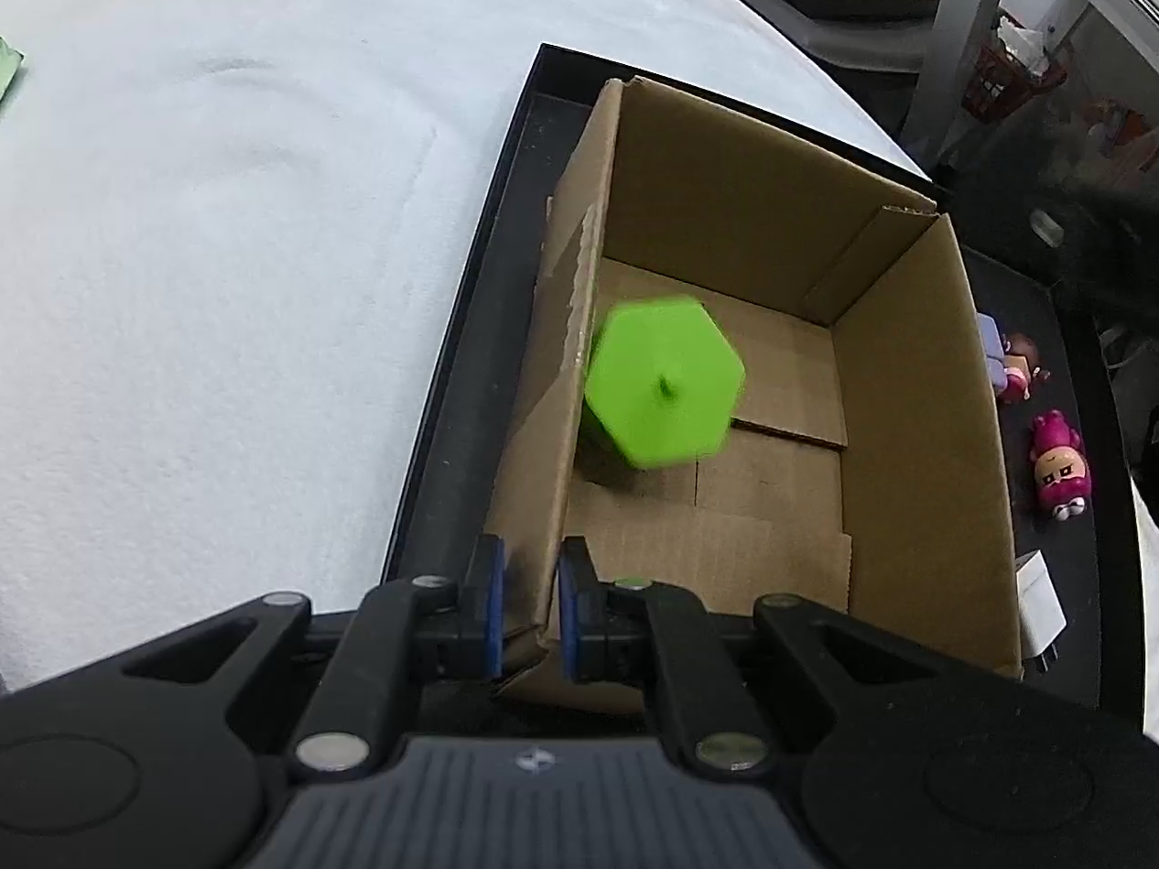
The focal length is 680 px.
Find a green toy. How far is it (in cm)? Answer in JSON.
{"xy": [665, 376], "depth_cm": 21.8}
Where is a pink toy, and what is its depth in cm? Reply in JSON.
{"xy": [1061, 472], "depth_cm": 29.1}
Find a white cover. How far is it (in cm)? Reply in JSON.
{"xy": [146, 352], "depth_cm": 24.7}
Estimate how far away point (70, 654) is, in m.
0.188
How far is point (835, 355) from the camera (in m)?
0.301
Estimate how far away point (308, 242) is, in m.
0.287
